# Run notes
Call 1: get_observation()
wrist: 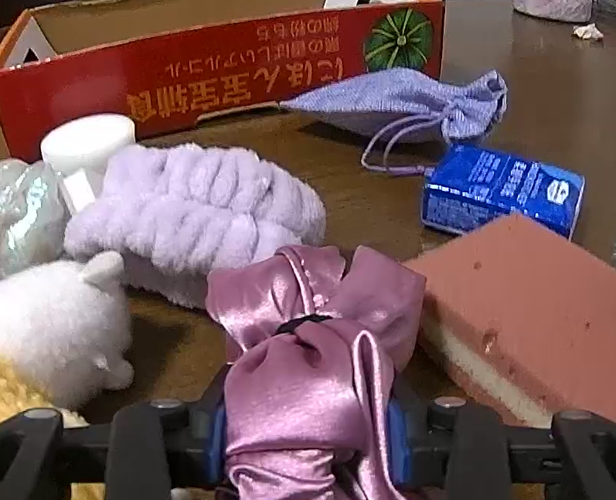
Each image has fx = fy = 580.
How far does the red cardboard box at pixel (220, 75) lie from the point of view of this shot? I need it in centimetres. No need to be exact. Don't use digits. Thirty-seven centimetres.
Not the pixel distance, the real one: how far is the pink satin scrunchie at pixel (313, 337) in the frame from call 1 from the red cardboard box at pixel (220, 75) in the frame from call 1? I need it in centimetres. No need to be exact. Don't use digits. Twenty-seven centimetres.
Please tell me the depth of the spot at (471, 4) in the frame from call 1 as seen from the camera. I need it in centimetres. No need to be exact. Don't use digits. Seventy centimetres.
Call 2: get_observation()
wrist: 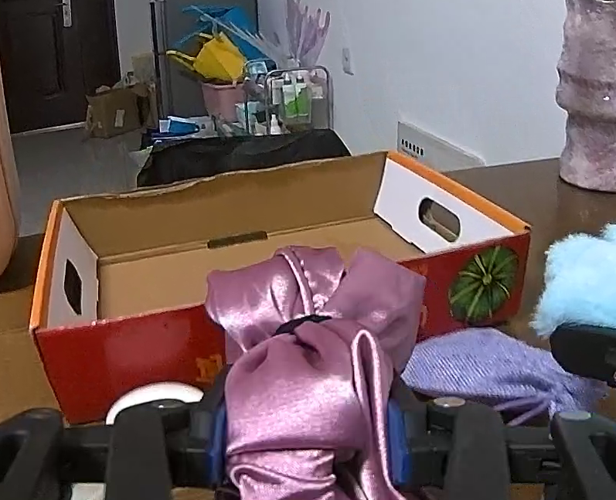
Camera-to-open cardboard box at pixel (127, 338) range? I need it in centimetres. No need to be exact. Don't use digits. Thirty centimetres.
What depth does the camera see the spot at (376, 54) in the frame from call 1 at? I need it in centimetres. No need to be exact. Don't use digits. Forty centimetres.
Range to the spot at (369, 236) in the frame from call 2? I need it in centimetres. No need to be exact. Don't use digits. Fifty-five centimetres.
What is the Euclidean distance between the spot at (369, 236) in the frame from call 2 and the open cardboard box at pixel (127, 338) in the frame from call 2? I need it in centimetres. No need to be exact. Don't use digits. Thirty centimetres.
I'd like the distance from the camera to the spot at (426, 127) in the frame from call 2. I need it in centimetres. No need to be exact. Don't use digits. One hundred fifty centimetres.
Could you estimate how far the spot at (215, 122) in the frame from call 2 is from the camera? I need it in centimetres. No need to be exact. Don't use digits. Two hundred seventy-eight centimetres.
